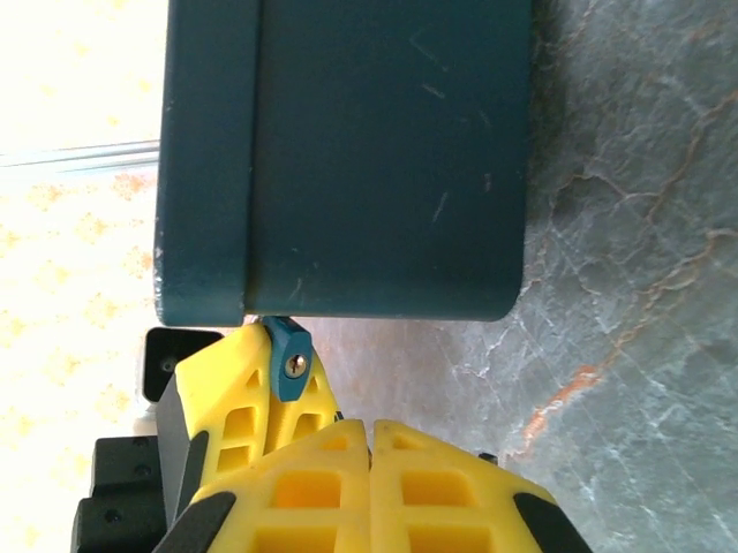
Which is further off, the surface at 121,234 or the surface at 465,499? Reply in plain English. The surface at 121,234 is deeper.
Find the depth of the surface at 110,494. (in cm) Reply in plain English. I'd say 16.8 cm.
Camera-wise, the surface at 444,471 or the surface at 597,44, which is closer? Reply in plain English. The surface at 444,471 sits closer.
The surface at 506,88 — depth? (in cm) Reply in plain English. The surface at 506,88 sits about 10.4 cm away.
